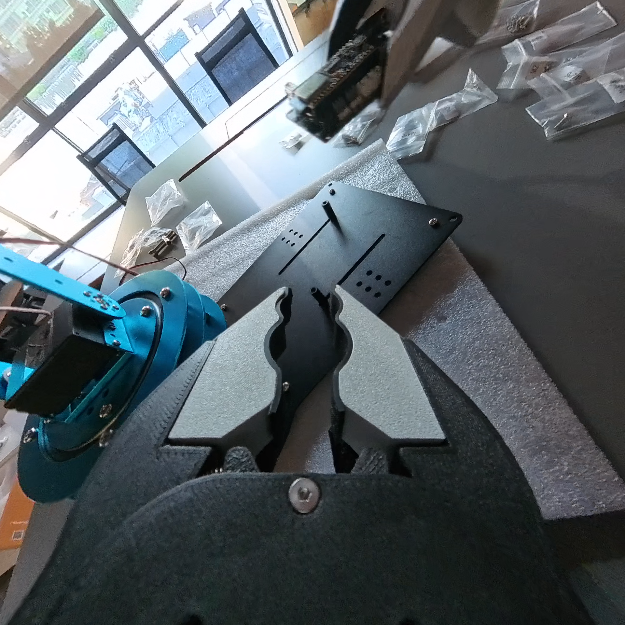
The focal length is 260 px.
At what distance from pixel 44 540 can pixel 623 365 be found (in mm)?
393

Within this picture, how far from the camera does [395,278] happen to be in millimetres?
164

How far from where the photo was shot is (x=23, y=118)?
2528 millimetres

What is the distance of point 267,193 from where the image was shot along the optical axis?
31.1 centimetres

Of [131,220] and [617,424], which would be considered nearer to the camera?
[617,424]

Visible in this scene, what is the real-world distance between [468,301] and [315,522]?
0.14 meters

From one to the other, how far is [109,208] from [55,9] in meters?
1.71

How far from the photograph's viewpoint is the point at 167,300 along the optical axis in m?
0.14

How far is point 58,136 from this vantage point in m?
2.69

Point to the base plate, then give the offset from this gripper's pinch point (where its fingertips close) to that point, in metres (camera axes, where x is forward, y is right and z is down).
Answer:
(355, 236), offset (0.043, 0.033, -0.042)

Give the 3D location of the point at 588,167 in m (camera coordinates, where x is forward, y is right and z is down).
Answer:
(0.154, 0.162, -0.085)

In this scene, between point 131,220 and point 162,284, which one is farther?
point 131,220

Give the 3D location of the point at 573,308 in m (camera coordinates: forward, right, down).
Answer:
(0.126, 0.125, -0.002)

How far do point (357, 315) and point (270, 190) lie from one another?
0.849 feet

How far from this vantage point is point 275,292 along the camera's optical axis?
12.4cm

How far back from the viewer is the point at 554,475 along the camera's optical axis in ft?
0.33

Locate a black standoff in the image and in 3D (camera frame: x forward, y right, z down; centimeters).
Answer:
[318,297], at (17.4, 0.4, -1.0)

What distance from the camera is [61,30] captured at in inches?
86.75

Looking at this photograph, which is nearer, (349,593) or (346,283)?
(349,593)
